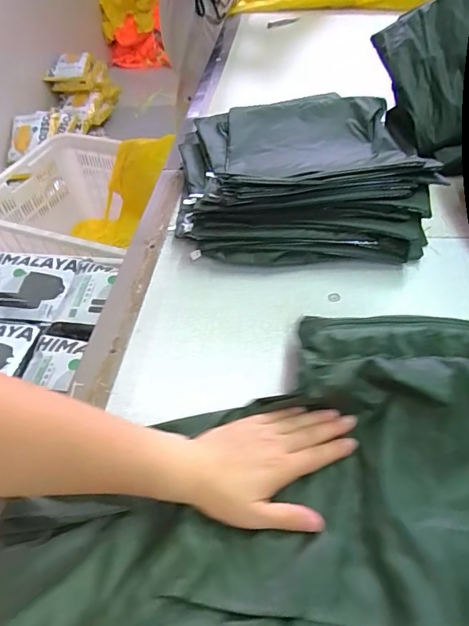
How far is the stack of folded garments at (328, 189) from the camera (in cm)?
66.2
